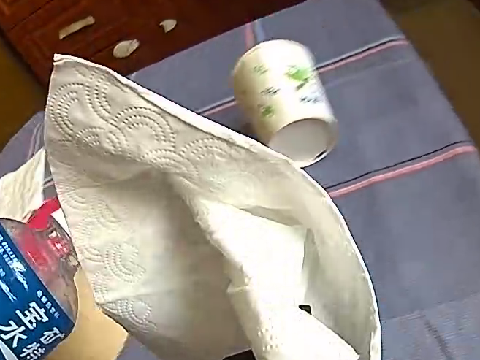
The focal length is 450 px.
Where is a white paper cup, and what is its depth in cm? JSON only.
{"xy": [282, 98], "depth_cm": 31.1}
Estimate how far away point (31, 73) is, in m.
1.232
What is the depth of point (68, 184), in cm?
11.9
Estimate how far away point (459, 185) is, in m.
0.283
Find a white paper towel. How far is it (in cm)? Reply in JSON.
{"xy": [204, 239], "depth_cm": 12.2}
